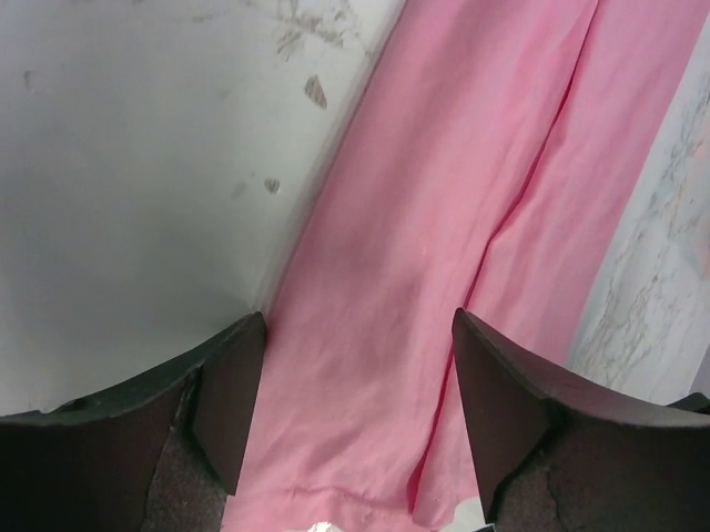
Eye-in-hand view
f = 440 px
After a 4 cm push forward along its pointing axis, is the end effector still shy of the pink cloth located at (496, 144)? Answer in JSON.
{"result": true}

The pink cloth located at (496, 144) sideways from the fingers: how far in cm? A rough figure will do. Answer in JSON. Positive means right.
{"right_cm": 6}

